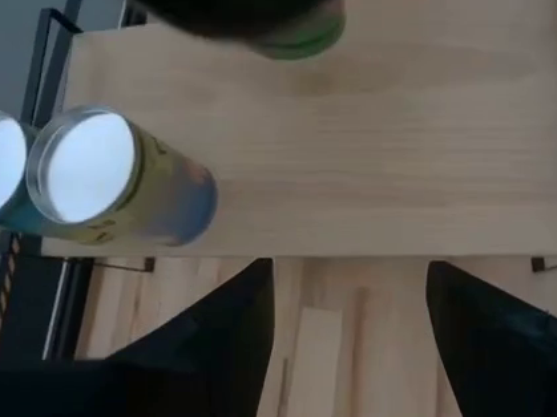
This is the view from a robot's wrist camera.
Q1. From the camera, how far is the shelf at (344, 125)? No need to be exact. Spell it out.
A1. Thirty centimetres

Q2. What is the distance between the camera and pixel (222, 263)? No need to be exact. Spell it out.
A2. Forty-seven centimetres

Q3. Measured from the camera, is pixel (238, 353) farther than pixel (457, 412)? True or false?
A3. False

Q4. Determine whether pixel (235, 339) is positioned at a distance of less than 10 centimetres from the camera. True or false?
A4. True

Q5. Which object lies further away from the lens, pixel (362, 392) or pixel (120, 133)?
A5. Pixel (362, 392)

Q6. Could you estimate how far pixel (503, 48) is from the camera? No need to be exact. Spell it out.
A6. Twenty-eight centimetres

